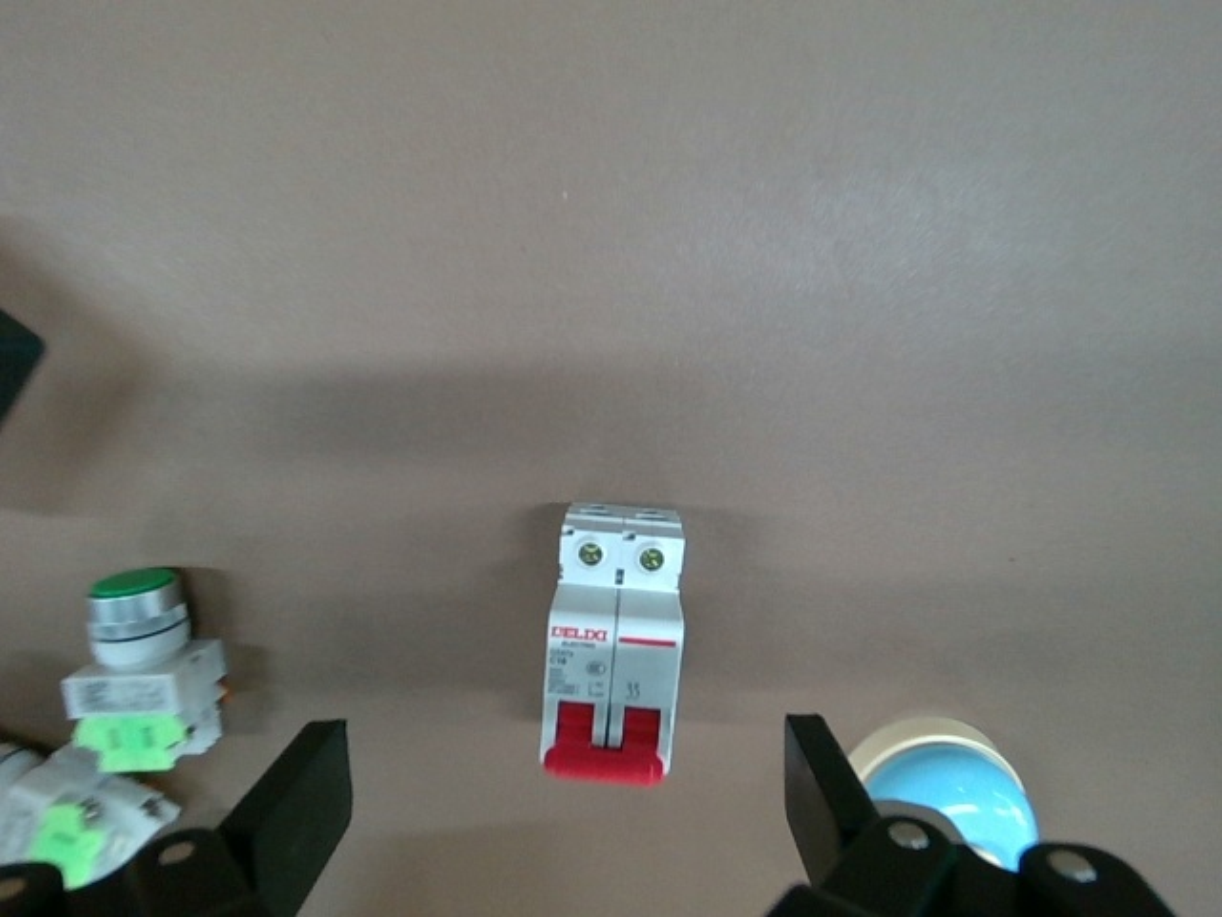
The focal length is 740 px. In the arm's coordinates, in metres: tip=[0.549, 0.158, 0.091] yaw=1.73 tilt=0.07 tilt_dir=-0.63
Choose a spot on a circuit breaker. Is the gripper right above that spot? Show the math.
Circuit breaker: at (615, 640)
Spot straight below the gripper: (579, 663)
Offset right in the image ≈ 0.009 m
Offset up in the image ≈ 0.006 m
Image right, in the arm's axes = (cos(yaw), sin(yaw)) = (cos(1.73), sin(1.73)) = (-0.159, 0.987)
Image up, in the arm's axes = (-sin(yaw), cos(yaw)) = (-0.987, -0.159)
Move = offset right · image right + offset up · image up = 0.009 · (-0.159, 0.987) + 0.006 · (-0.987, -0.159) = (-0.007, 0.008) m
Goal = tip + move = (0.549, 0.158) + (-0.007, 0.008) = (0.542, 0.166) m
Length of the move = √((-0.007)² + 0.008²) = 0.011 m
Lined up (within 0.02 m)? 0.011 < 0.02, so yes
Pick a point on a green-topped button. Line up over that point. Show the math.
Green-topped button: at (134, 652)
Spot straight below the gripper: (579, 663)
Offset right in the image ≈ -0.151 m
Offset up in the image ≈ -0.014 m
Image right, in the arm's axes = (cos(yaw), sin(yaw)) = (cos(1.73), sin(1.73)) = (-0.159, 0.987)
Image up, in the arm's axes = (-sin(yaw), cos(yaw)) = (-0.987, -0.159)
Move = offset right · image right + offset up · image up = -0.151 · (-0.159, 0.987) + (-0.014) · (-0.987, -0.159) = (0.038, -0.147) m
Goal = tip + move = (0.549, 0.158) + (0.038, -0.147) = (0.587, 0.011) m
Length of the move = √(0.038² + (-0.147)²) = 0.152 m
Lined up before the move (within 0.02 m)? 0.152 ≥ 0.02, so no
